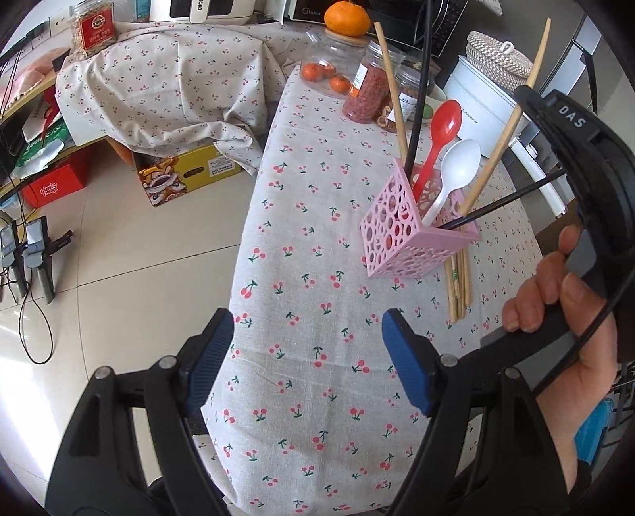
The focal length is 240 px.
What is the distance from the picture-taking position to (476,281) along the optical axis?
0.28 metres

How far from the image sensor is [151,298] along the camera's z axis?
0.47 meters

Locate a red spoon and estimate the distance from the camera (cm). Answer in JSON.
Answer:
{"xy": [441, 131], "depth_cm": 18.1}

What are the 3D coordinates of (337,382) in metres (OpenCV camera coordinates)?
(0.027, 0.116, 0.190)

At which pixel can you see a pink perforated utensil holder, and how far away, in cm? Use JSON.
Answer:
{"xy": [412, 230], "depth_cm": 16.8}

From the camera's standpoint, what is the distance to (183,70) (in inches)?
13.06

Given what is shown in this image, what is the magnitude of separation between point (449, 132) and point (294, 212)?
0.18 metres

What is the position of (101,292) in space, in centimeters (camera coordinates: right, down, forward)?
(-50.0, 10.5, 43.2)

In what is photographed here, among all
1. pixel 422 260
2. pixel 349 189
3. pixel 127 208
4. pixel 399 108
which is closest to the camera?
pixel 399 108

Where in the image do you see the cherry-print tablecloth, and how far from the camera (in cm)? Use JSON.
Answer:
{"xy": [317, 278], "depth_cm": 23.3}

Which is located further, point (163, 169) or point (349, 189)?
point (163, 169)

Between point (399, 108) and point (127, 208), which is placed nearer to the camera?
point (399, 108)

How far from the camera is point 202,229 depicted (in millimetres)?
566

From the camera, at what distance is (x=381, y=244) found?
21.9 cm

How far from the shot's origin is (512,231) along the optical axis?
1.172 ft

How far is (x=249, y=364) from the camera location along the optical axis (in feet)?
0.60

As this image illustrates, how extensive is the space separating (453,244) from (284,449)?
0.22m

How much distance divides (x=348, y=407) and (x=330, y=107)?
0.43 meters

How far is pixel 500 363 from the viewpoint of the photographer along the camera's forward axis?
0.08 meters

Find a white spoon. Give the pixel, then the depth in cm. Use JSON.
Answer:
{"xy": [456, 167], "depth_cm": 18.8}

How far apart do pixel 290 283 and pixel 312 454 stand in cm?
15.9
